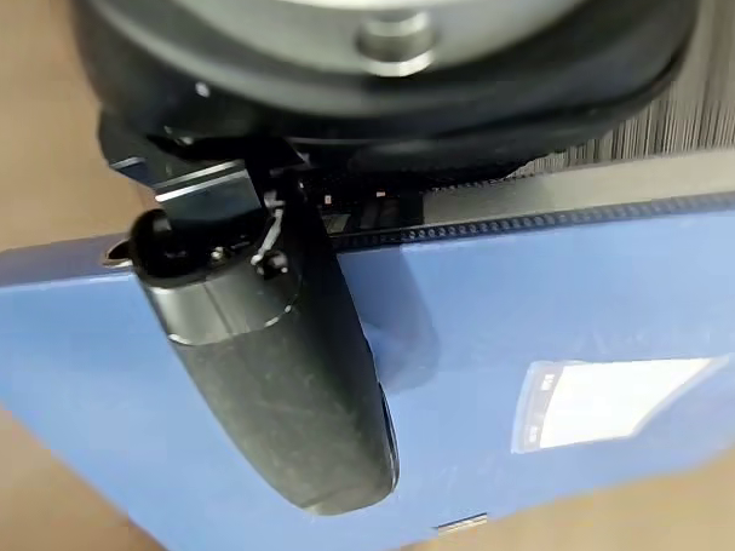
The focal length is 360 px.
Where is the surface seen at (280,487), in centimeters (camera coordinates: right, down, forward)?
(-1.9, 4.5, 7.6)

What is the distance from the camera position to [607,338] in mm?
116

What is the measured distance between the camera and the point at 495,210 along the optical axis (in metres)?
0.099

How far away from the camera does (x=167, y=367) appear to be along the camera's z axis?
0.110 m

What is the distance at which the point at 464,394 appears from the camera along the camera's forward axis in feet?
0.422

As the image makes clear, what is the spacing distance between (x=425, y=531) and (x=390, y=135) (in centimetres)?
22.8

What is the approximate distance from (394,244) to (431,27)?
51 mm

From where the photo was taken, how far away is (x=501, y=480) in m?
0.177

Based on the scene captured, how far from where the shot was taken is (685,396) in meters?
0.142

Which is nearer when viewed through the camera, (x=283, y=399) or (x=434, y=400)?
(x=283, y=399)

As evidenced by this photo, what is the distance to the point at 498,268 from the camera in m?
0.095

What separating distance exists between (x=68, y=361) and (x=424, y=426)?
0.394ft

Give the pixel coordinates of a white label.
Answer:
(609, 402)

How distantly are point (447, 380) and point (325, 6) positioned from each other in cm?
10.9

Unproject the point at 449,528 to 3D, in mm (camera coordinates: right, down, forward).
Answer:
(47, 145, 207)

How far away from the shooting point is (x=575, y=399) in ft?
0.448

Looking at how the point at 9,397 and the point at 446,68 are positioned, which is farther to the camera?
the point at 9,397

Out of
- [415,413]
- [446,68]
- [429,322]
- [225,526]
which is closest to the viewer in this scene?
[446,68]
